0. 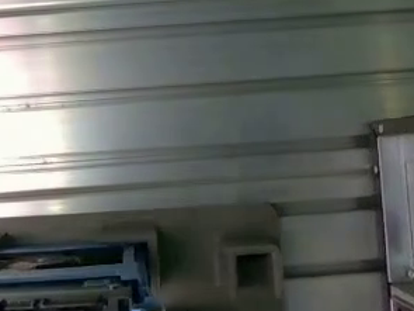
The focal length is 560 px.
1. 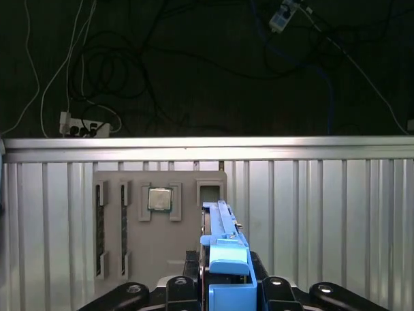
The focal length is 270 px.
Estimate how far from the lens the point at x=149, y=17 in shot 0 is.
The point at x=149, y=17 in shot 0 is at a depth of 35.6 cm.

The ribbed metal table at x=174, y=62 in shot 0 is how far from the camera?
The ribbed metal table at x=174, y=62 in shot 0 sits 35.8 cm from the camera.

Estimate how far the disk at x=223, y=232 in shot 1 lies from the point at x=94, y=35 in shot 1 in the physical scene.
Taking depth into account, the point at x=94, y=35 in shot 1 and the disk at x=223, y=232 in shot 1 are 136.0 cm apart.

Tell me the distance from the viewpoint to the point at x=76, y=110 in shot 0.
The distance between the lens and the point at x=76, y=110 in shot 0 is 35.0 cm.

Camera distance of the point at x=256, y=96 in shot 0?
The range from the camera to the point at x=256, y=96 in shot 0 is 36.5 cm.

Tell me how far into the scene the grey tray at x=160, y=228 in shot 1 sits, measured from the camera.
The grey tray at x=160, y=228 in shot 1 lies at roughly 41.7 cm from the camera.

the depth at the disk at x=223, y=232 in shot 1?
The range from the camera to the disk at x=223, y=232 in shot 1 is 16.3 cm.

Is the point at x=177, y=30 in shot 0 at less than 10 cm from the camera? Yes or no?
No

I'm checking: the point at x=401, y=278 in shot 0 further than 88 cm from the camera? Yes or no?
No

